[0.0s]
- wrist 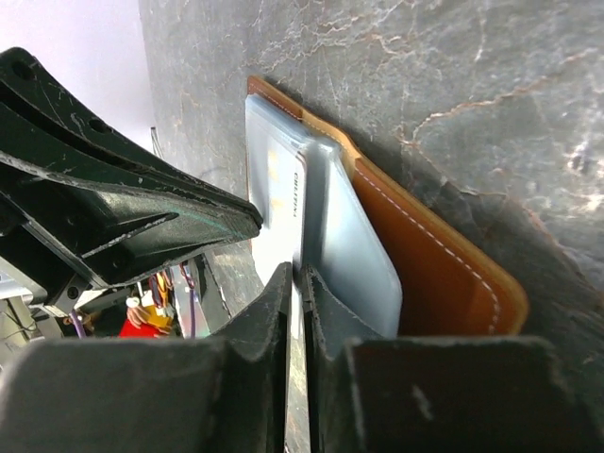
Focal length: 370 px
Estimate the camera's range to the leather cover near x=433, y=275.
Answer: Maybe 9.4 cm.
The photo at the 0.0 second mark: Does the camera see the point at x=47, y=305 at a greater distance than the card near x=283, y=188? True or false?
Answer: true
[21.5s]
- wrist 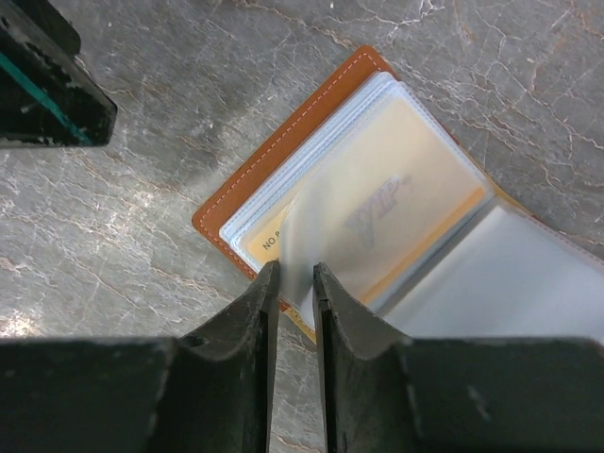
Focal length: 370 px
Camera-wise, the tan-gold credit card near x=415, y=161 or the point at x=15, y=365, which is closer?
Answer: It looks like the point at x=15, y=365 is nearer.
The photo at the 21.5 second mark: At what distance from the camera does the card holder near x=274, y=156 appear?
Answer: Depth: 15.4 cm.
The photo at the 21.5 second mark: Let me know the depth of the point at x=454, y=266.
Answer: Roughly 15.2 cm from the viewpoint.
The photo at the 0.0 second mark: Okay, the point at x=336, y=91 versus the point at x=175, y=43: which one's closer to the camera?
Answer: The closer one is the point at x=336, y=91.
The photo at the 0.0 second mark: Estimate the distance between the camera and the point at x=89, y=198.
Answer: Somewhere near 16.0 cm.
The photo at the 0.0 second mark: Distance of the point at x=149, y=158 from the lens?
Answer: That's 16.2 cm.
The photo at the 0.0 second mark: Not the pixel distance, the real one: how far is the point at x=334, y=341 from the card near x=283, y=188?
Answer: Just about 7.7 cm.
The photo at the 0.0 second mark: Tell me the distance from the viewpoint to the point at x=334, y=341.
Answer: 7.5 cm from the camera.
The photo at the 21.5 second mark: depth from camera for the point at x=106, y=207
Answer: Approximately 16.0 cm.
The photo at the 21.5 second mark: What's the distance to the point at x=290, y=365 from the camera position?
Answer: About 16.9 cm from the camera.
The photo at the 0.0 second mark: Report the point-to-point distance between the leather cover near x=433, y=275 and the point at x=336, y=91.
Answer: About 6.8 cm.
